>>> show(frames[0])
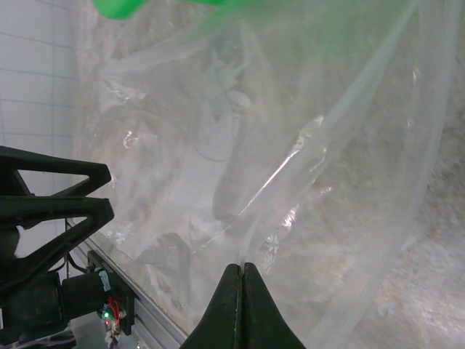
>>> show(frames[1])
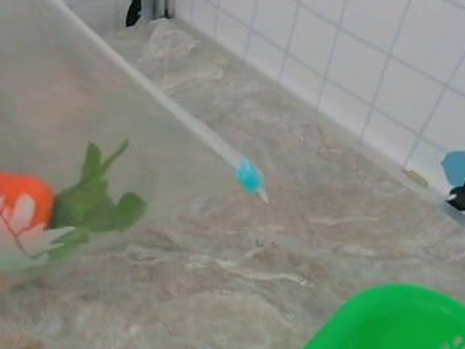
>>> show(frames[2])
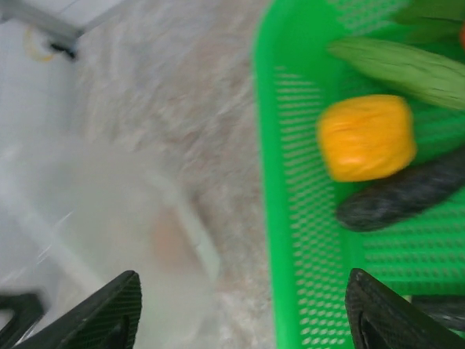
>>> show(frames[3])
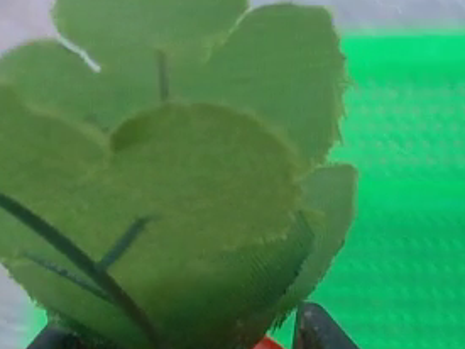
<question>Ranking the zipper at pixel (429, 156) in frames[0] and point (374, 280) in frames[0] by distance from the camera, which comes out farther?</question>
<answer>point (374, 280) in frames[0]</answer>
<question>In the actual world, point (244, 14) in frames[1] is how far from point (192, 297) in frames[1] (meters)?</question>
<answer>around 0.460 metres</answer>
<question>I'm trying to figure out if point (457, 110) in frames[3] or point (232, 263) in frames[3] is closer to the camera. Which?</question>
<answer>point (232, 263) in frames[3]</answer>
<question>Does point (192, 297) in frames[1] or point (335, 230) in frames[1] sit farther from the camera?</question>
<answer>point (335, 230) in frames[1]</answer>
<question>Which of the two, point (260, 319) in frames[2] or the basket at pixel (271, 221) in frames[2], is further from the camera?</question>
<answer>point (260, 319) in frames[2]</answer>
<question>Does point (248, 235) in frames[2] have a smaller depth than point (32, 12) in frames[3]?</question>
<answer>yes</answer>
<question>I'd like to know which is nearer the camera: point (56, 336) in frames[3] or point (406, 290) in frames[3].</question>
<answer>point (56, 336) in frames[3]</answer>
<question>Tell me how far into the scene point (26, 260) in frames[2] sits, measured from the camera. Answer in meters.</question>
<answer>around 0.646 metres</answer>
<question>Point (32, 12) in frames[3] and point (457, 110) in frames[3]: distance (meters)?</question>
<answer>around 0.276 metres</answer>
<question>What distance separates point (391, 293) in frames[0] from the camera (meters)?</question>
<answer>around 0.147 metres</answer>
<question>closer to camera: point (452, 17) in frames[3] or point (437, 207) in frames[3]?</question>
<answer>point (437, 207) in frames[3]</answer>
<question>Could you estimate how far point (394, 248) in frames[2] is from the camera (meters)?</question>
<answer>around 0.269 metres</answer>
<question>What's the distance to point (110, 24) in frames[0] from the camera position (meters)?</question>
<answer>around 0.430 metres</answer>
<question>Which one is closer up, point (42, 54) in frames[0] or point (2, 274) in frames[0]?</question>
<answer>point (2, 274) in frames[0]</answer>
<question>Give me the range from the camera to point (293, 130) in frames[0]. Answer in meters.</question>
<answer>around 0.188 metres</answer>
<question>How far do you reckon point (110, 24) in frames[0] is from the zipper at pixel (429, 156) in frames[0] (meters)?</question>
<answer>around 0.466 metres</answer>
